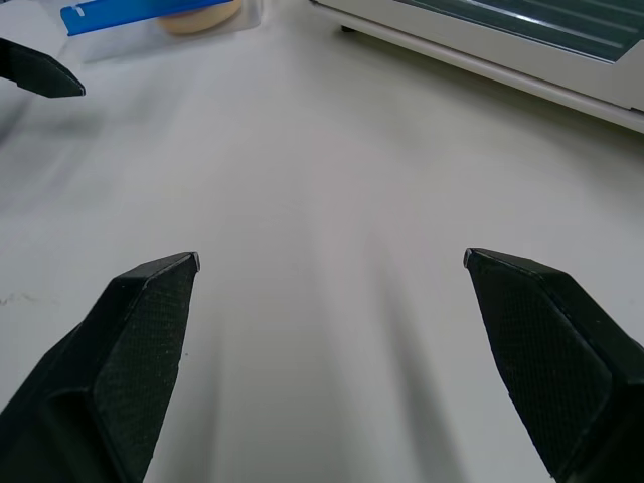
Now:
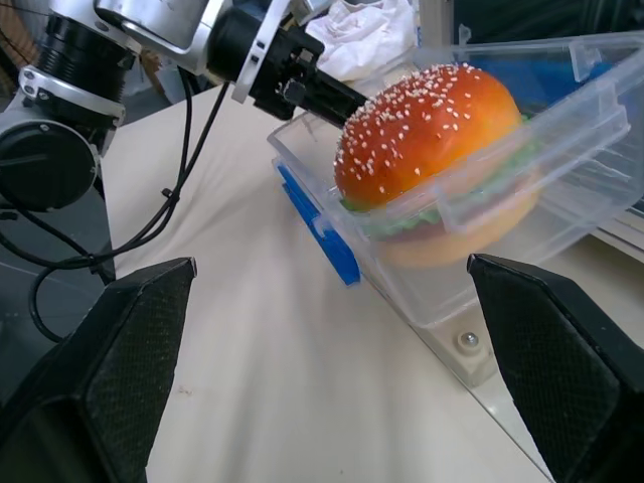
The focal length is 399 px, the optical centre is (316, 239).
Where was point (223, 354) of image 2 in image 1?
[46, 265]
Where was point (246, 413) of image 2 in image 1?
[67, 322]
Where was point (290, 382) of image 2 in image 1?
hidden
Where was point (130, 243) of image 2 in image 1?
out of view
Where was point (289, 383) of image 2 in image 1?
hidden
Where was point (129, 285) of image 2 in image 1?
on the gripper
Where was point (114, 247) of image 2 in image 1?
out of view
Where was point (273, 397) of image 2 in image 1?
hidden
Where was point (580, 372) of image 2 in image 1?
on the gripper
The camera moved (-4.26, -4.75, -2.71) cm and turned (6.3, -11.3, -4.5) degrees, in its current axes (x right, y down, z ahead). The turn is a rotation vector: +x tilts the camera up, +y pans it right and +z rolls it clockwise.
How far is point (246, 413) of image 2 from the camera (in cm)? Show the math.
In image 1: (67, 322)
Lens distortion: small
Corrected for the turn = (67, 322) rotated by (-6.3, 11.3, 4.5) degrees = (154, 343)
Shift in x = 154 − 246 = -92 px
Pixels from centre = 154 − 316 = -162 px
Depth = (focal length × move right − pixels from centre × move ahead) / shift = (399 × (-4.26) − (-162) × (-2.71)) / (-92) = (-1699.74 − 439.02) / (-92) = -2138.76 / (-92) = 23.2 cm
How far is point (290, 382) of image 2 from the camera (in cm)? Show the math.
In image 1: hidden, so can't triangulate
Estimated depth ≈ 23.6 cm
